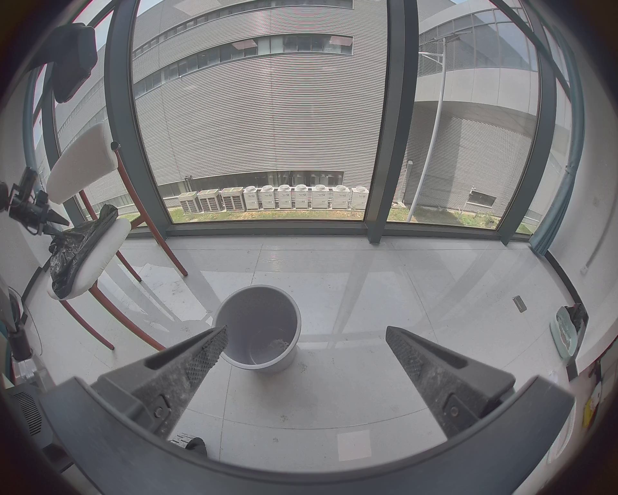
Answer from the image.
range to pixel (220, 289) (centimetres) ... 29.1
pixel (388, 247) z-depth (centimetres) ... 38.1
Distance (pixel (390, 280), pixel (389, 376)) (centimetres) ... 17.7
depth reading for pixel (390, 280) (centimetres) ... 30.9
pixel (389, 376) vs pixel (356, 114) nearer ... pixel (389, 376)
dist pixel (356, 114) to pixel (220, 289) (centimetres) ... 43.2
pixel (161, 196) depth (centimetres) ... 36.8
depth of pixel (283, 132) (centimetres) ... 29.9
